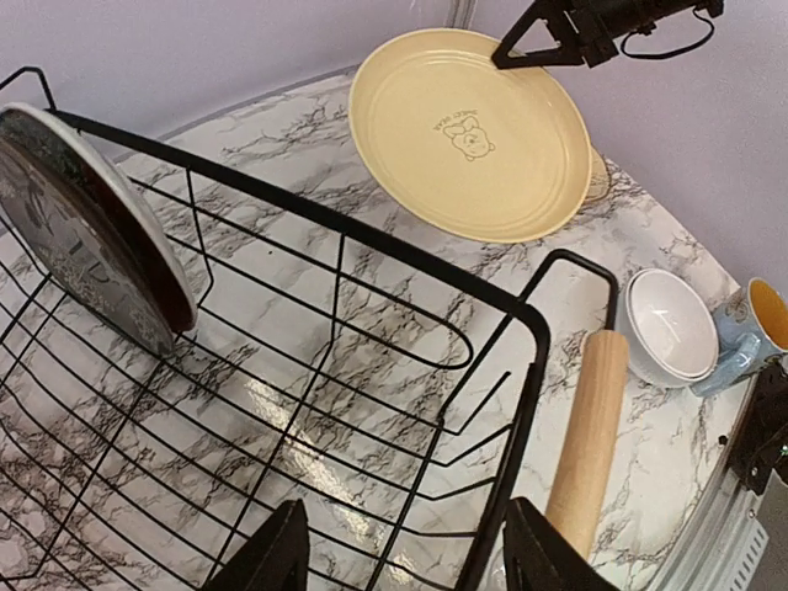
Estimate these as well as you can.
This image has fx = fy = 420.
the dish rack at (138, 388) lateral displacement:
21.9 centimeters left.
gripper translation to the round cream-yellow glazed plate at (480, 147):
6.1 centimeters right, 7.4 centimeters up, 27.2 centimeters forward.
